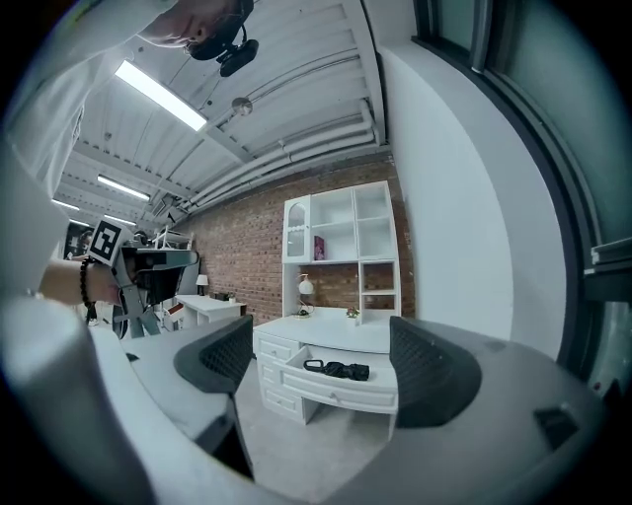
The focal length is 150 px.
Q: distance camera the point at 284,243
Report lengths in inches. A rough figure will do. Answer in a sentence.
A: Looking through the camera, the point at 284,243 is about 58 inches away.
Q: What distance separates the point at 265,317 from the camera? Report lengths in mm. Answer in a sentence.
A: The estimated depth of the point at 265,317 from the camera is 1851 millimeters.
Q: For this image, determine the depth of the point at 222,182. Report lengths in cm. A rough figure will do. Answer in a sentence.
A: Relative to the camera, the point at 222,182 sits at a depth of 209 centimeters.
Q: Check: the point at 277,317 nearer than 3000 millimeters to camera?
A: Yep.
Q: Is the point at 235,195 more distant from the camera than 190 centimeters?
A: Yep.
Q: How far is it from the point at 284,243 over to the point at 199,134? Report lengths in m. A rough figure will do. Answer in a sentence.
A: The direct distance between the point at 284,243 and the point at 199,134 works out to 1.83 meters.
